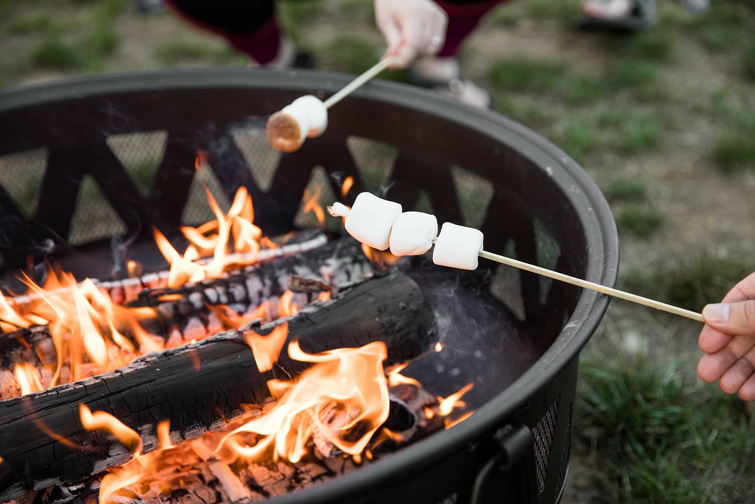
The white marshmallow at pixel (372, 220) is roughly 0.03 metres across.
The distance from the marshmallow on stick at pixel (452, 244) to the bamboo skewer at pixel (593, 286) is 0.09 metres.
